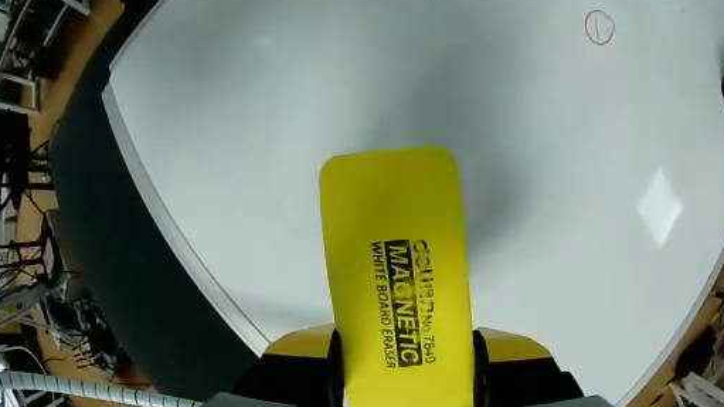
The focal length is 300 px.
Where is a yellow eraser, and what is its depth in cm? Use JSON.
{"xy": [393, 202], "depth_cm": 10.0}
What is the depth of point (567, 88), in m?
0.171
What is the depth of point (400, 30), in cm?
16.9
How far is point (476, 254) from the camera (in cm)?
17.0
